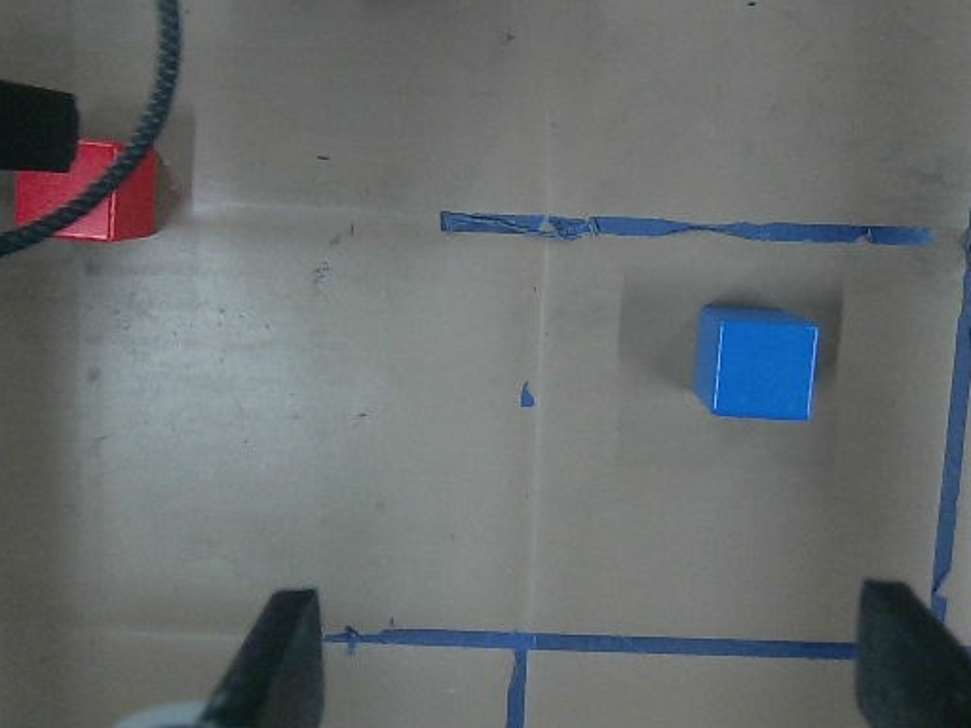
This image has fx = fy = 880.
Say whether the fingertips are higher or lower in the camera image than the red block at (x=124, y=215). lower
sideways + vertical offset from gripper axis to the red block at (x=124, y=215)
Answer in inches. left by 8.3 inches, up by 2.4 inches
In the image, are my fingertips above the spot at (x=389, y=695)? yes
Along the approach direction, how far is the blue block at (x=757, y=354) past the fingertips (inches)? roughly 10.9 inches
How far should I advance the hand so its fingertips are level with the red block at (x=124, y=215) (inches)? roughly 11.6 inches
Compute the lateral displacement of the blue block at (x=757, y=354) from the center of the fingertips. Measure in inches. right by 4.1 inches
